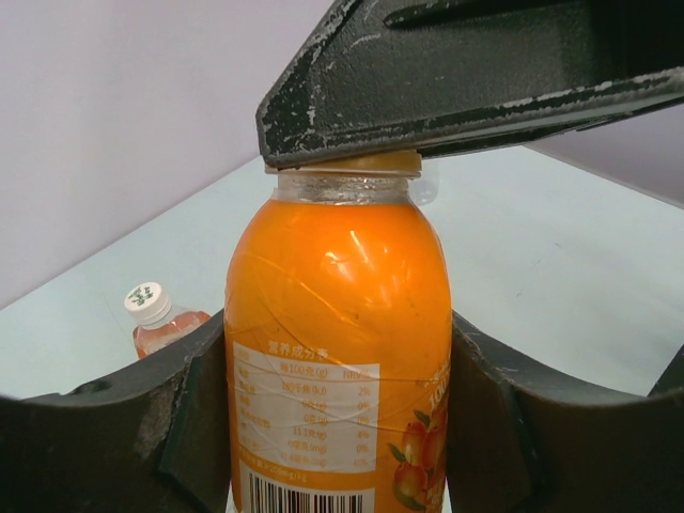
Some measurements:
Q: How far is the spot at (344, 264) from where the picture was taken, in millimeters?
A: About 90 millimeters.
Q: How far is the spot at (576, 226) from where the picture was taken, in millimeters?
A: About 582 millimeters.
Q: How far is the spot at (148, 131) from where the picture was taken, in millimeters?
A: About 658 millimeters.
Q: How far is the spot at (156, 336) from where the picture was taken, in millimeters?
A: About 325 millimeters.
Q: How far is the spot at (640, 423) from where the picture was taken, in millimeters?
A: About 44 millimeters.
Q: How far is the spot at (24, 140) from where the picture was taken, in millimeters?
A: About 556 millimeters.
